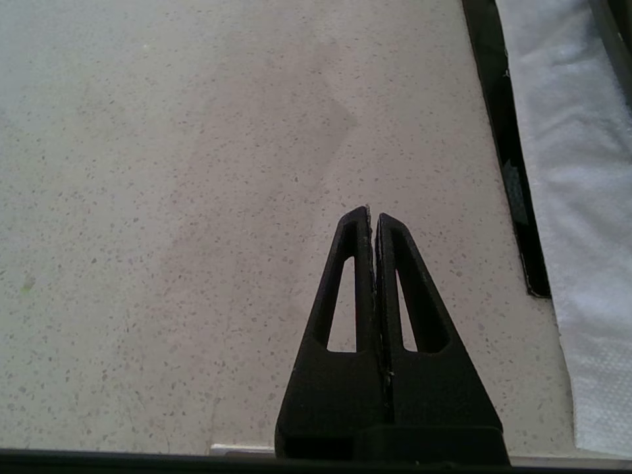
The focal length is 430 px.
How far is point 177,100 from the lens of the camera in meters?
0.389

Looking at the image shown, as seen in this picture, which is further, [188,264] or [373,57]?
[373,57]

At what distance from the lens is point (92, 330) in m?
0.283

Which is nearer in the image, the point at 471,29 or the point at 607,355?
the point at 607,355

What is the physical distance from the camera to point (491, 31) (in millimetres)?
411

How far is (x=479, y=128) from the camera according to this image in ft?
1.150

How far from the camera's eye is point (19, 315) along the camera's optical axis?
294mm

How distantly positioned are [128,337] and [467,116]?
311 mm

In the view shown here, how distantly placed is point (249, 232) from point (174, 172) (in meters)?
0.087

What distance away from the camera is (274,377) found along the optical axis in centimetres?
26.1

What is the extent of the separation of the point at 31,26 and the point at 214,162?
0.995 ft

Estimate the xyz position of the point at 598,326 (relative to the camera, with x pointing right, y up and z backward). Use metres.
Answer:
(0.177, -0.056, -0.261)

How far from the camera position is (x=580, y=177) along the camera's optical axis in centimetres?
31.4

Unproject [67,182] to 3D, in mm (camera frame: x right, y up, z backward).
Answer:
(-198, 44, -344)

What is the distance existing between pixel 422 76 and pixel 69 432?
1.261 ft

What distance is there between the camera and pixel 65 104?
39.4 centimetres

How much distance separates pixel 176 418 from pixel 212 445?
0.091 ft

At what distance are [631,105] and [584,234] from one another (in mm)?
110

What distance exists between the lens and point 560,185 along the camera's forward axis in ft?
1.018

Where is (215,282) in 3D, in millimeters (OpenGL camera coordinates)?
(-68, -31, -291)
